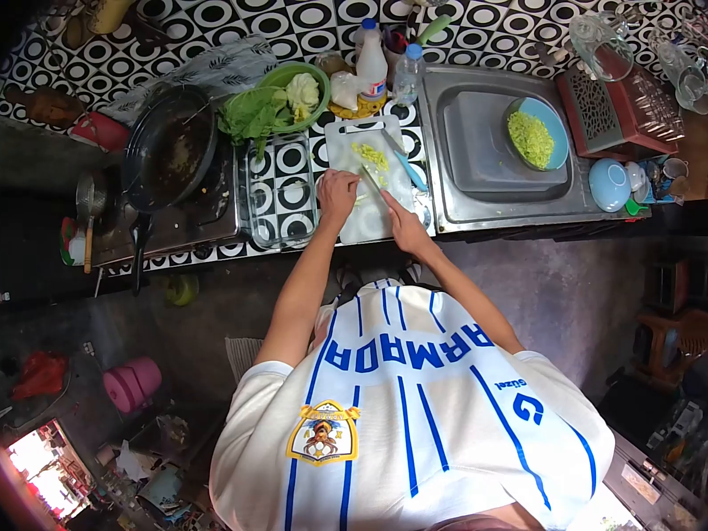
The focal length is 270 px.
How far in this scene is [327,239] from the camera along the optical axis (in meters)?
0.542

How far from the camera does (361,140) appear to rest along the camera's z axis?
658mm

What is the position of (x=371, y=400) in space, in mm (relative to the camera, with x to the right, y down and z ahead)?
(16, 138, 255)

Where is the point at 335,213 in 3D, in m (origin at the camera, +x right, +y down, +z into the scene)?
(-0.041, -0.111, 0.581)

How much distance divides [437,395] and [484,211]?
0.554m

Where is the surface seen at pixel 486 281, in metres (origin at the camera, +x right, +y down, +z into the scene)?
(0.768, 0.096, 1.448)

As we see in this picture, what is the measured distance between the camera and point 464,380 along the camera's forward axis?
0.260 meters

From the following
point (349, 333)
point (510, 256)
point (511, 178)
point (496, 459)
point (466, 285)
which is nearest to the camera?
point (496, 459)

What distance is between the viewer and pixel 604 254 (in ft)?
4.809

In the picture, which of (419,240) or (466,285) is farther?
(419,240)

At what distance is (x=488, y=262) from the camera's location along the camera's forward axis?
1.441 meters

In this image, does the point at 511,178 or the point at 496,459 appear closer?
the point at 496,459

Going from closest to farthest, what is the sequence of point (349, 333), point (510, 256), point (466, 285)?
point (349, 333), point (466, 285), point (510, 256)

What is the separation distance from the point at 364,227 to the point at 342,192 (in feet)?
0.400

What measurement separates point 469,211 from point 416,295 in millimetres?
326

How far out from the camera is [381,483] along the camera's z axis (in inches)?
6.22

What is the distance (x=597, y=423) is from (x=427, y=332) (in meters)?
0.281

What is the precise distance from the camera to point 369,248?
4.981ft

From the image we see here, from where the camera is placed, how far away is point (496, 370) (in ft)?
0.859

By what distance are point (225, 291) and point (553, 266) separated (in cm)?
209.0

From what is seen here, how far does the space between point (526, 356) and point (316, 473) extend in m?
0.331

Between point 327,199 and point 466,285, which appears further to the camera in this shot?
point 327,199

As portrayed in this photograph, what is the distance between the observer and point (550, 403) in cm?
20.1
